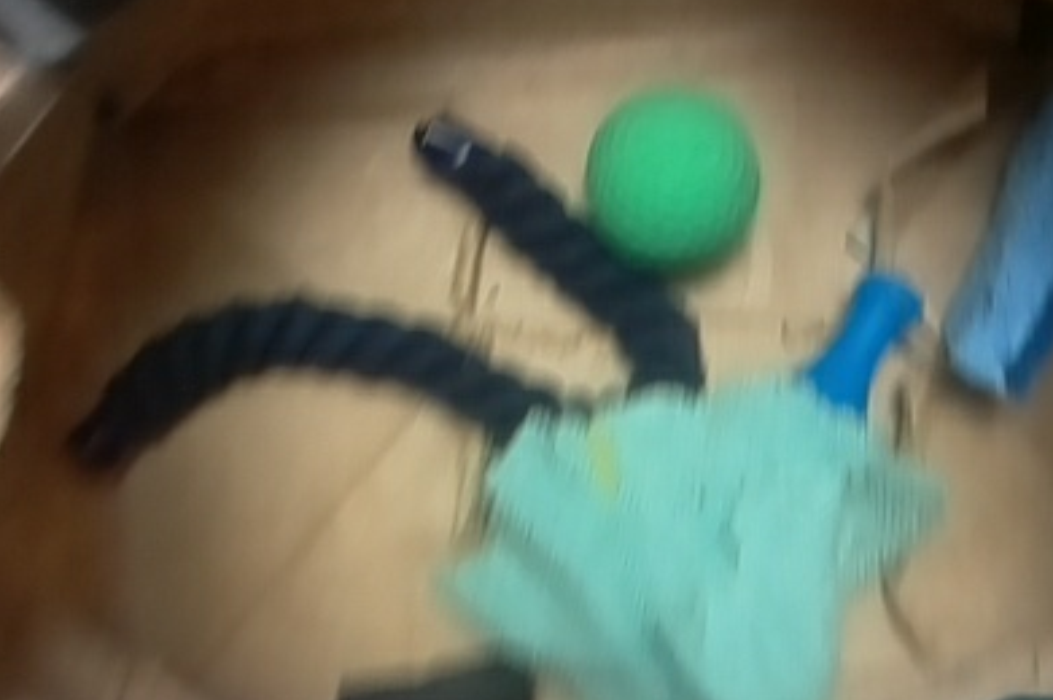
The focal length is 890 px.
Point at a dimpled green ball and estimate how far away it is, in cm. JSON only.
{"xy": [674, 176], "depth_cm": 21.1}
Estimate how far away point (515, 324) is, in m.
0.234
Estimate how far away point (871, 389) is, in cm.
22.2
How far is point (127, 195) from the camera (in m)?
0.234
